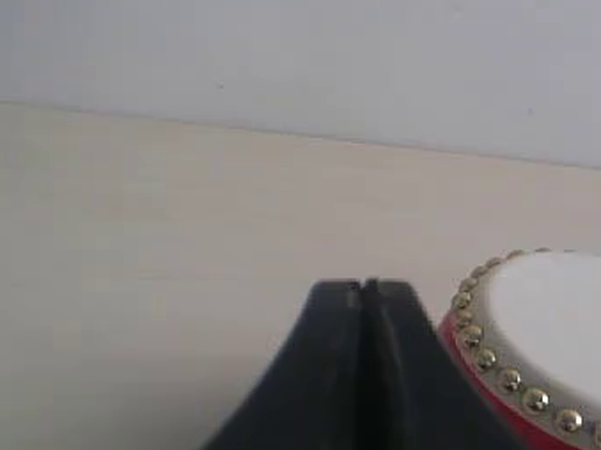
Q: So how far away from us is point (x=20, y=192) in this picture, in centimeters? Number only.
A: 57.9
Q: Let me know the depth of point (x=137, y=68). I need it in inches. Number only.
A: 26.0
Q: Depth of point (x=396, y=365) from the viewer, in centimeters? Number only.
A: 9.4
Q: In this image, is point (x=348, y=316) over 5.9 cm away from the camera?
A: yes
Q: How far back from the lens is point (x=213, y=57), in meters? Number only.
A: 0.657
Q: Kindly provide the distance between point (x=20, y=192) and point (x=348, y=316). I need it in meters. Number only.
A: 0.510
